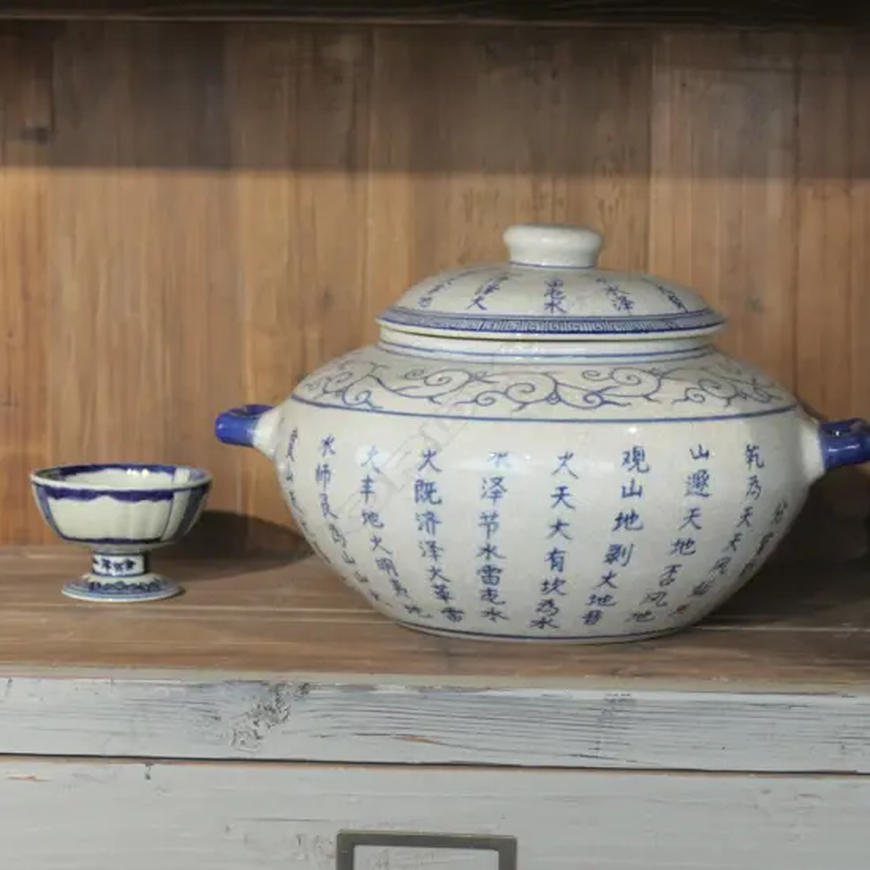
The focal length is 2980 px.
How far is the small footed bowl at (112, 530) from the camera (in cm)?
174.2
